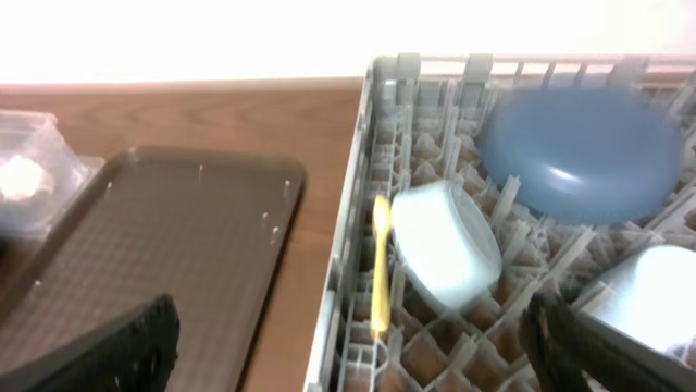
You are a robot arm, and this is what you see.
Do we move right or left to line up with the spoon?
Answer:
right
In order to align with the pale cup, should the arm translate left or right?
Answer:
right
